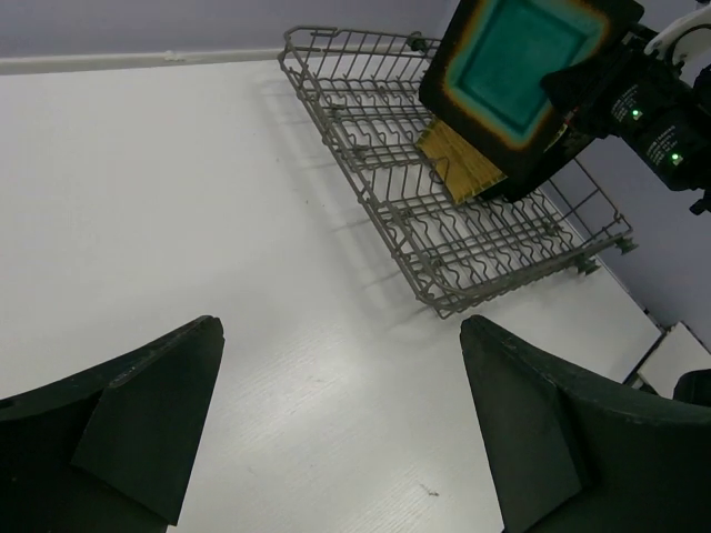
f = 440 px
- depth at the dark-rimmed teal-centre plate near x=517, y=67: 503 millimetres.
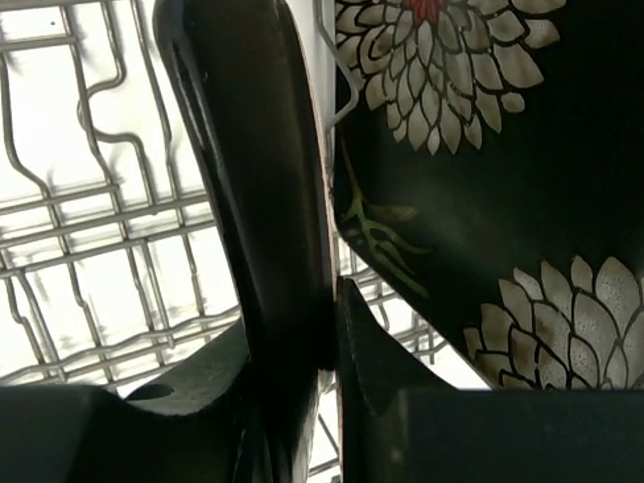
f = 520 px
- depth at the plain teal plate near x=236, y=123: 83 millimetres.
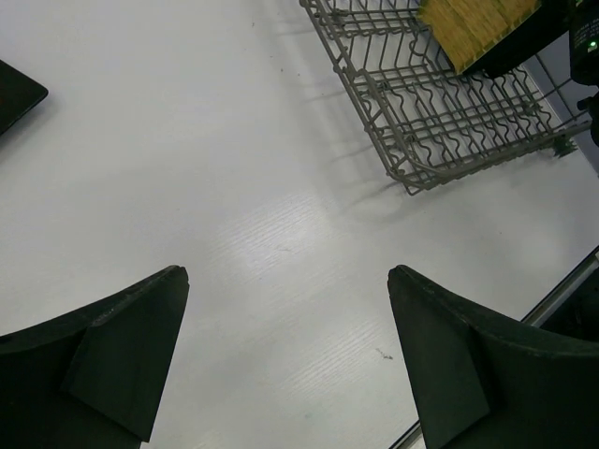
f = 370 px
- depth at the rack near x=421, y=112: 514 millimetres.
